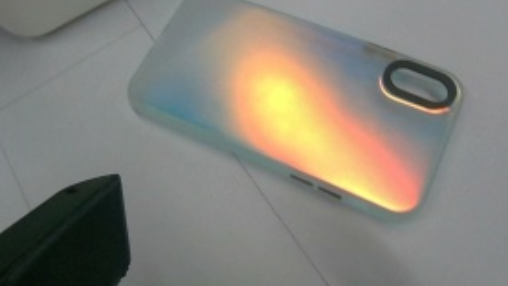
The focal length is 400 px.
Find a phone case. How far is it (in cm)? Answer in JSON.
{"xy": [325, 107], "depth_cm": 18.1}
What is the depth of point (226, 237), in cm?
17.1
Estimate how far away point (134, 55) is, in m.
0.208
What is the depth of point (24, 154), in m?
0.193
